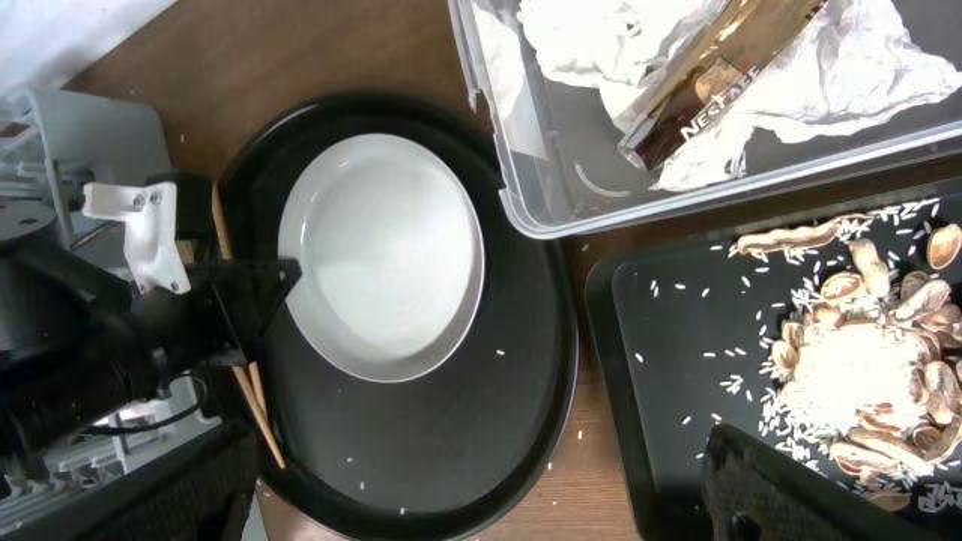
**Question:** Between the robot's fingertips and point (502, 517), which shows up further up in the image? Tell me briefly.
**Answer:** The robot's fingertips are further up in the image.

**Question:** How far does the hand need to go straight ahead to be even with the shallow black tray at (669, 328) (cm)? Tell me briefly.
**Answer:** Roughly 19.2 cm ahead of the tips.

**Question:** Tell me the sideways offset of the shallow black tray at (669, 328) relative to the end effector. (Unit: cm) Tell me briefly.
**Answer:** 11.9 cm to the right or so.

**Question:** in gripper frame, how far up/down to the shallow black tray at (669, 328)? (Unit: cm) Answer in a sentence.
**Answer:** Move the gripper 8.9 cm down.

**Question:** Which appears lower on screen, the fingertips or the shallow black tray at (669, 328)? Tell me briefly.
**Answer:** The fingertips are lower in the image.

